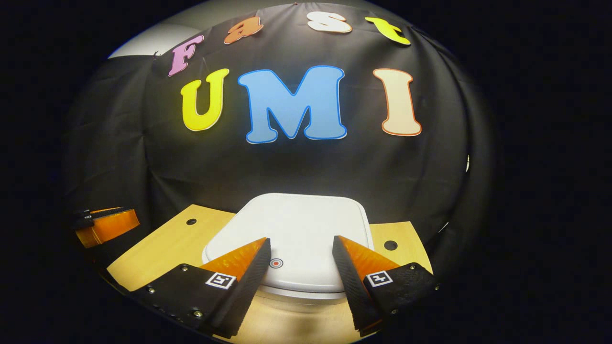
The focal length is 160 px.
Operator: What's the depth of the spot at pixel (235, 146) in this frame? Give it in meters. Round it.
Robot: It's roughly 0.50 meters from the lens.
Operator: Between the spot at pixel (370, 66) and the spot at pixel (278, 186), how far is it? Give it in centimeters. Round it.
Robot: About 58 centimeters.
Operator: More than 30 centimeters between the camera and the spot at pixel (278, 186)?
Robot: Yes.
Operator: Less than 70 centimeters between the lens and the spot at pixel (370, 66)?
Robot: Yes.
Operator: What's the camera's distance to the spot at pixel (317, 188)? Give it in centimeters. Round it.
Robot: 53 centimeters, roughly.
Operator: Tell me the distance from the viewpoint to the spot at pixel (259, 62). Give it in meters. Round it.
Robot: That's 0.38 meters.
